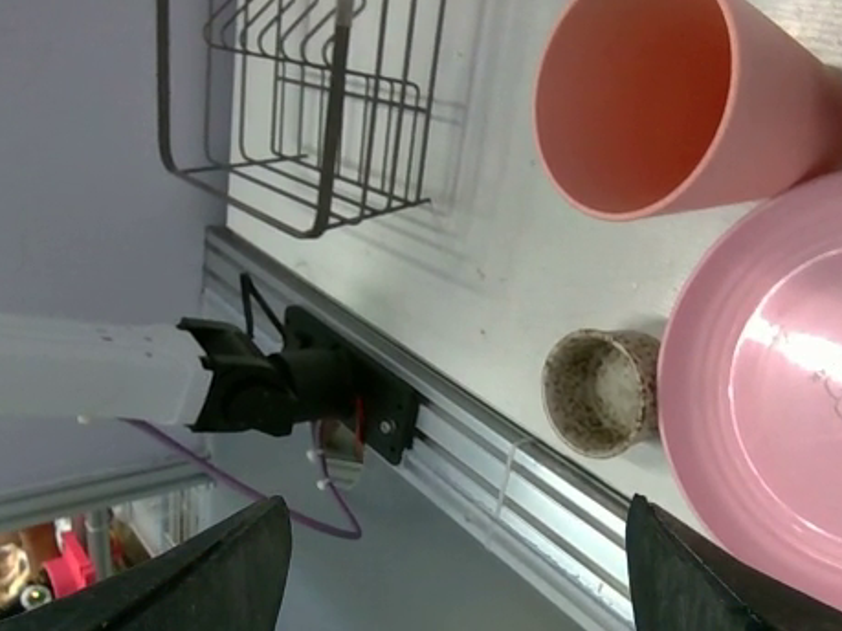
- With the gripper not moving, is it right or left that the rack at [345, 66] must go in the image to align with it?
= right
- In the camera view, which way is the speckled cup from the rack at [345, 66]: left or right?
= right
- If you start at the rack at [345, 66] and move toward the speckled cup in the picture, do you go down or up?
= down
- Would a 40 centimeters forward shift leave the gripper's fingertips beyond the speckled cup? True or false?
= True
